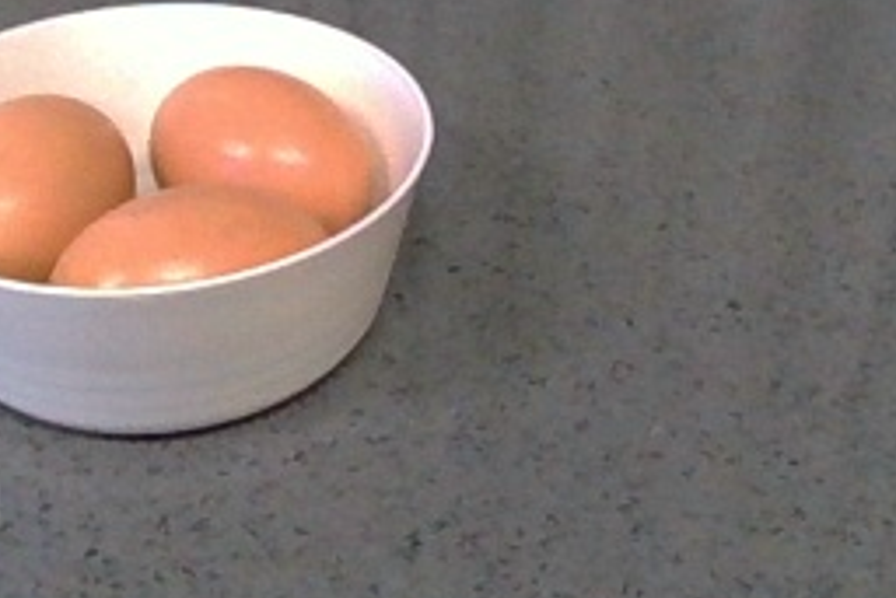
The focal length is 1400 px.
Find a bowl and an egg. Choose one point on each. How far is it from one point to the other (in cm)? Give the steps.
Bowl: at (166, 358), depth: about 25.5 cm
Egg: at (236, 124), depth: about 30.6 cm
Offset in the image plane: about 4.5 cm
Depth offset = 30.6 - 25.5 = 5.1 cm
Distance = sqrt(offset in the image plane^2 + depth offset^2) = sqrt(4.5^2 + 5.1^2) = 6.8 cm
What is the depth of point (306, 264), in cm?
25.5
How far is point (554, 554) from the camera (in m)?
0.25
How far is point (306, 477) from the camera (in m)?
0.27
